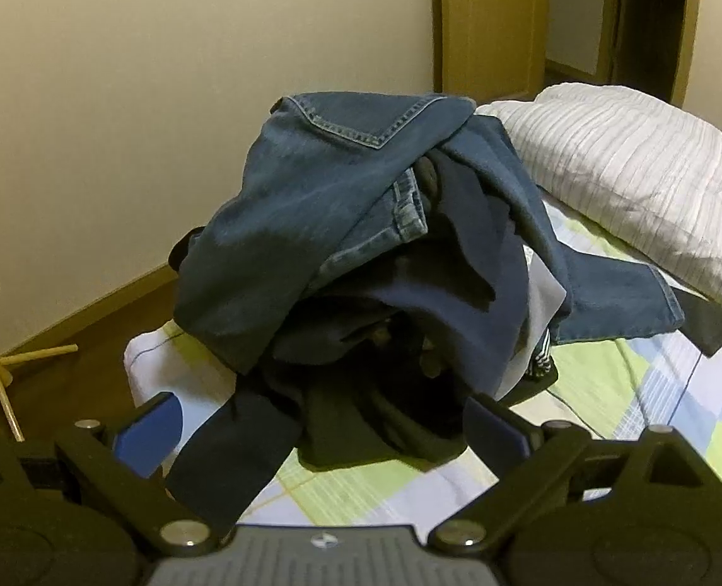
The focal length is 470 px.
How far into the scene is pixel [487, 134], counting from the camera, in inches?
21.6 inches
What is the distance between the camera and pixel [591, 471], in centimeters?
8.6 centimeters
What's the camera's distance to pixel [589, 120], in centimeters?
86.6 centimeters
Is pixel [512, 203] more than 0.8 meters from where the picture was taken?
no
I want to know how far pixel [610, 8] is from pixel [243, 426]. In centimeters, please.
335.5 centimeters
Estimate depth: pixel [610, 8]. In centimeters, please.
243.4 centimeters
